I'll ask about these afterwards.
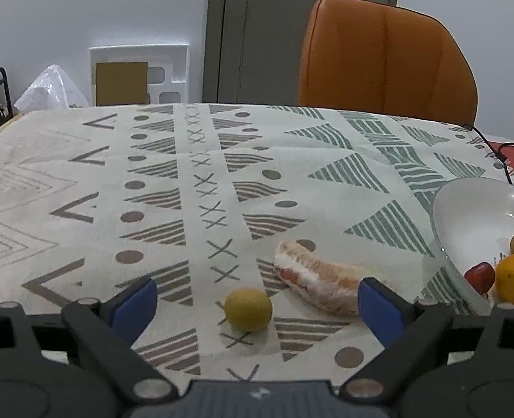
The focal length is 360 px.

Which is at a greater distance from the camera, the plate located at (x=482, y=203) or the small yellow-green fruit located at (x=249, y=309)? plate
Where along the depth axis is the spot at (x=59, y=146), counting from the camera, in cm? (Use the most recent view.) 35.0
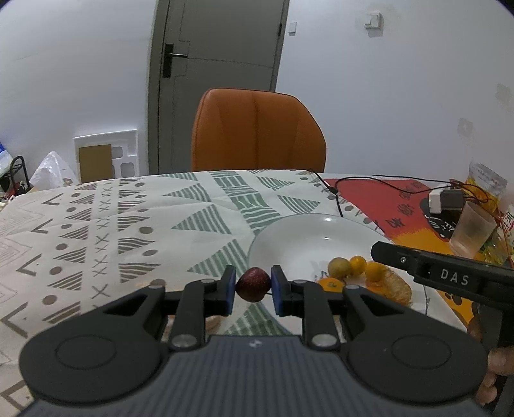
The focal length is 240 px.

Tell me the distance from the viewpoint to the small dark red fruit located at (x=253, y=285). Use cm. 12.6
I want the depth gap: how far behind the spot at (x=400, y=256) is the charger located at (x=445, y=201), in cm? 31.3
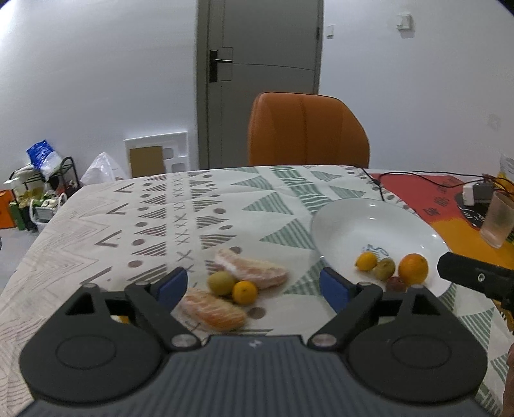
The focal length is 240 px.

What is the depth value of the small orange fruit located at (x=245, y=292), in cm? 22.8
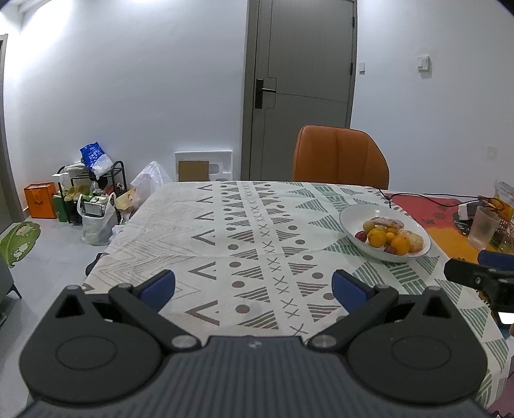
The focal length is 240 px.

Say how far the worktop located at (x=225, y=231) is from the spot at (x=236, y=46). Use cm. 165.1
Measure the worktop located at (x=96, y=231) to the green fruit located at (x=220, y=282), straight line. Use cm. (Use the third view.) 23.2
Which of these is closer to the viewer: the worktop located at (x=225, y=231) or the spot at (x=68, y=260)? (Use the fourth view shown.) worktop located at (x=225, y=231)
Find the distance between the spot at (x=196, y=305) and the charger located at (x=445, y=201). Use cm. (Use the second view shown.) 63.9
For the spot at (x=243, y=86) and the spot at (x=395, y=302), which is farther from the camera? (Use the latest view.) spot at (x=243, y=86)
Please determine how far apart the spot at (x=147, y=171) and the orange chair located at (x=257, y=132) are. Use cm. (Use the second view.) 111.5
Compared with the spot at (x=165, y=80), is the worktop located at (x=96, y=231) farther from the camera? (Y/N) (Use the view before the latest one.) N
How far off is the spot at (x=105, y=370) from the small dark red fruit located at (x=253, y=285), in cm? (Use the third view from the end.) 9.2
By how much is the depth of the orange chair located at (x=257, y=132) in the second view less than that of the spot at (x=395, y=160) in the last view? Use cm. 54.3
